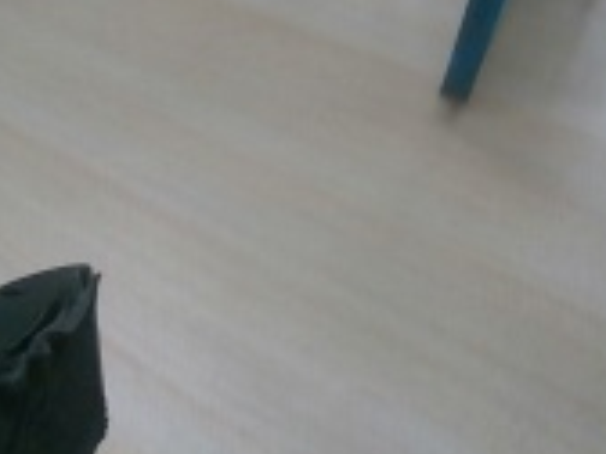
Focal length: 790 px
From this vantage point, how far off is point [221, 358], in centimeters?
around 16.8 centimeters
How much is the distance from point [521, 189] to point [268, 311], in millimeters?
around 72 millimeters
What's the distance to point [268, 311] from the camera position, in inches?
around 6.9 inches
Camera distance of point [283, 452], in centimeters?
around 15.3 centimeters
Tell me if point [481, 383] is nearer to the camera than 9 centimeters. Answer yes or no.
no
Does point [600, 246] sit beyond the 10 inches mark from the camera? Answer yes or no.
no
